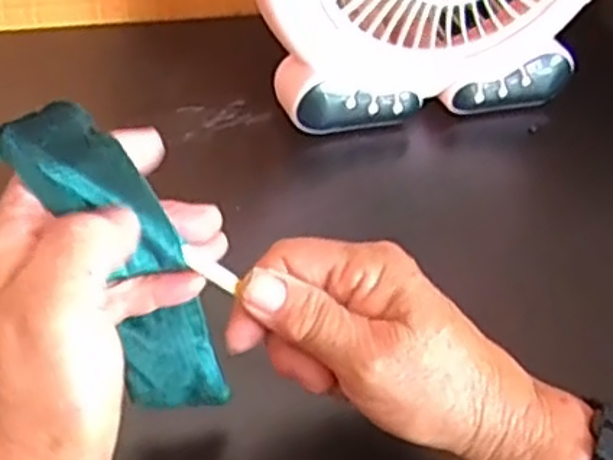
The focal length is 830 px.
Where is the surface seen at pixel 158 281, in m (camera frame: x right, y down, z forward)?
(-0.056, 0.019, 0.313)

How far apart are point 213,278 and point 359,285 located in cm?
5.7

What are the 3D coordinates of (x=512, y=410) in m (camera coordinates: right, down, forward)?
(0.079, 0.069, 0.322)

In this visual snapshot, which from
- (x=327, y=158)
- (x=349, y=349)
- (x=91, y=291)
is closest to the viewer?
(x=91, y=291)

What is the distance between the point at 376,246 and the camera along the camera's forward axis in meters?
0.336

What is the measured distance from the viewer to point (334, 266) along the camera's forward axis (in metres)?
0.331

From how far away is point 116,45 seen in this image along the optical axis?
0.593 metres

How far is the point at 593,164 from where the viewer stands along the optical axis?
572 mm

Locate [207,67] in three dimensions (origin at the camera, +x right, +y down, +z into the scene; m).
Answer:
(-0.070, -0.114, 0.583)

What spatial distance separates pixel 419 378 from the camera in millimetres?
313

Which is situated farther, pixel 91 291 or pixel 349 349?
pixel 349 349

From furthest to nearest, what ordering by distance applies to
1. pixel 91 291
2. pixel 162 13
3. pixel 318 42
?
pixel 162 13 → pixel 318 42 → pixel 91 291

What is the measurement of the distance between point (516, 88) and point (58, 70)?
31.0 centimetres

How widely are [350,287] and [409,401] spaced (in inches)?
1.93

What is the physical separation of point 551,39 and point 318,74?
165mm

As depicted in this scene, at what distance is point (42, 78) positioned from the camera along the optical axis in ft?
1.839

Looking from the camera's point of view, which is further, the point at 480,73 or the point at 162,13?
the point at 162,13

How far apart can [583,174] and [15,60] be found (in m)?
0.398

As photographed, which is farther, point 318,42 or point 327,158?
point 327,158

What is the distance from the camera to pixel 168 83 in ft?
1.876

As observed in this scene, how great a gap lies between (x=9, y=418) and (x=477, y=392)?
171 mm

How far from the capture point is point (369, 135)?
55.6 cm

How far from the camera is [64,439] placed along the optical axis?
246mm
